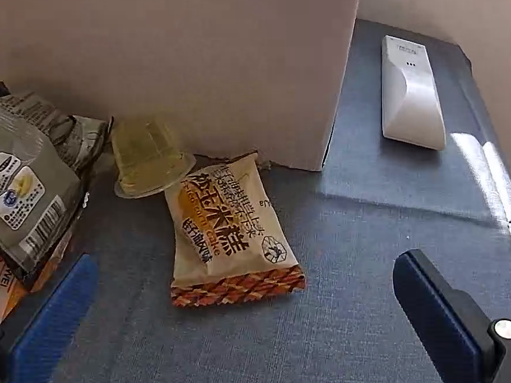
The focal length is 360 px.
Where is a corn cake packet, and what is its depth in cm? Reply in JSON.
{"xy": [229, 233], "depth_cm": 15.8}
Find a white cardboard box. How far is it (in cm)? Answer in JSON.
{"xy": [144, 52], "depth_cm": 16.7}
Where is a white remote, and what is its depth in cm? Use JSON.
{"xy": [412, 93], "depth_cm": 22.5}
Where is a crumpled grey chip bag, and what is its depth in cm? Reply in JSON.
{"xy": [10, 169], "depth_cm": 13.4}
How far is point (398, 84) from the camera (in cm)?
24.0
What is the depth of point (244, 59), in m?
0.162
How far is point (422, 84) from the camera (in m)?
0.236
